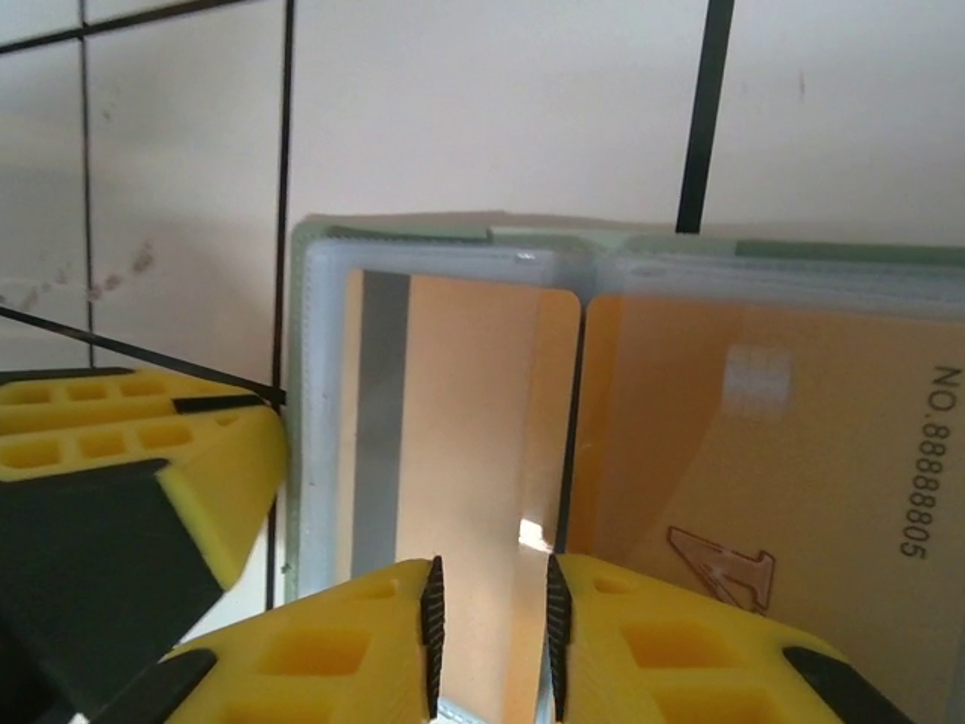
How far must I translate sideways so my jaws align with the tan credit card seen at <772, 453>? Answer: For the tan credit card seen at <772, 453>: 3.9 cm to the right.
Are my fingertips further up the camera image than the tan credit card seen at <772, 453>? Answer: No.
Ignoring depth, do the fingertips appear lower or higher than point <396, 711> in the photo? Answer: In the photo, the fingertips appear higher than point <396, 711>.
